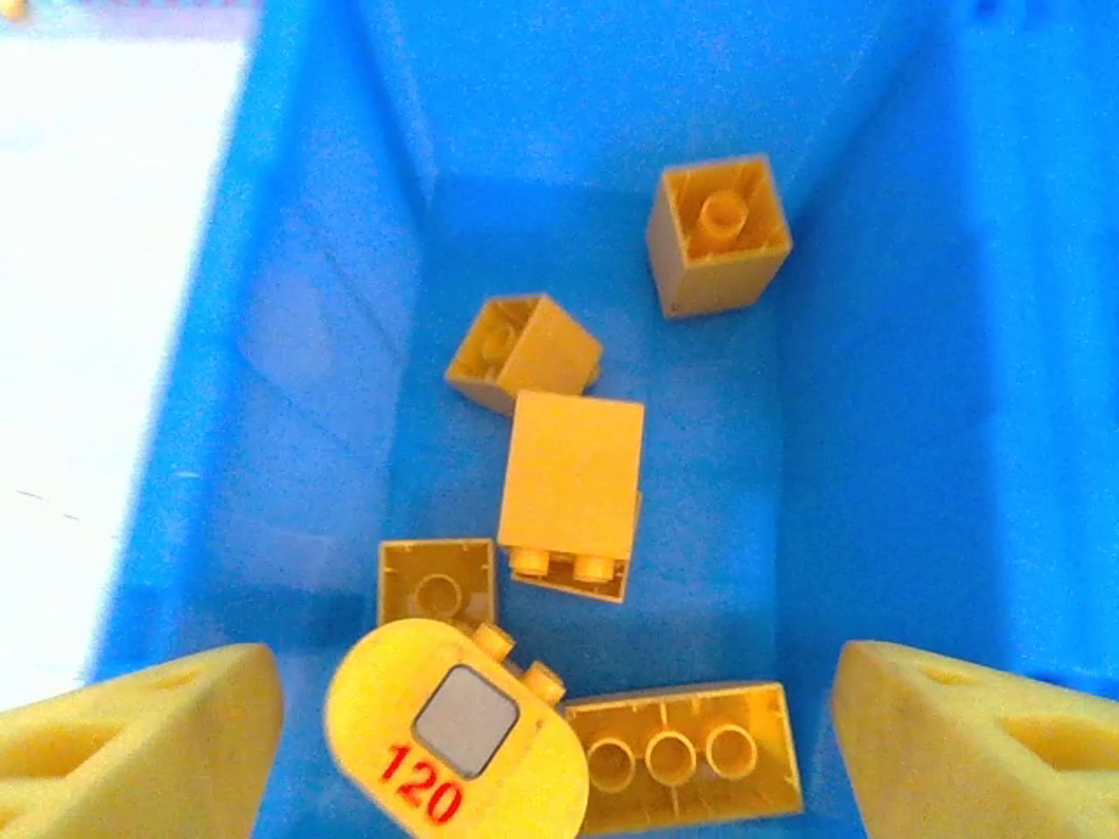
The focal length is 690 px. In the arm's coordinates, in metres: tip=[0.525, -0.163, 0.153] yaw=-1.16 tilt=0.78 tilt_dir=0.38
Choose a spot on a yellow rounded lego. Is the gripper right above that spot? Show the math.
Yellow rounded lego: pixel (460, 747)
Spot straight below the gripper: (543, 670)
Gap right in the picture ≈ -0.018 m
Gap up in the picture ≈ -0.015 m
Picture right, in the arm's axes = (cos(yaw), sin(yaw)) = (cos(-1.16), sin(-1.16)) = (0.399, -0.917)
Picture up, in the arm's axes = (-sin(yaw), cos(yaw)) = (0.917, 0.399)
Move = gap right × picture right + gap up × picture up = -0.018 × (0.399, -0.917) + (-0.015) × (0.917, 0.399) = (-0.021, 0.011) m
Target = tip + move = (0.525, -0.163) + (-0.021, 0.011) = (0.504, -0.152) m
Distance to move = √((-0.021)² + 0.011²) = 0.024 m
Lined up (within 0.02 m)? 0.024 ≥ 0.02, so no
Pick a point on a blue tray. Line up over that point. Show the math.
Blue tray: pixel (883, 444)
Spot straight below the gripper: (543, 670)
Gap right in the picture ≈ 0.074 m
Gap up in the picture ≈ 0.047 m
Picture right, in the arm's axes = (cos(yaw), sin(yaw)) = (cos(-1.16), sin(-1.16)) = (0.399, -0.917)
Picture up, in the arm's axes = (-sin(yaw), cos(yaw)) = (0.917, 0.399)
Move = gap right × picture right + gap up × picture up = 0.074 × (0.399, -0.917) + 0.047 × (0.917, 0.399) = (0.073, -0.049) m
Target = tip + move = (0.525, -0.163) + (0.073, -0.049) = (0.598, -0.212) m
Distance to move = √(0.073² + (-0.049)²) = 0.088 m
Lined up already (within 0.02 m)? 0.088 ≥ 0.02, so no
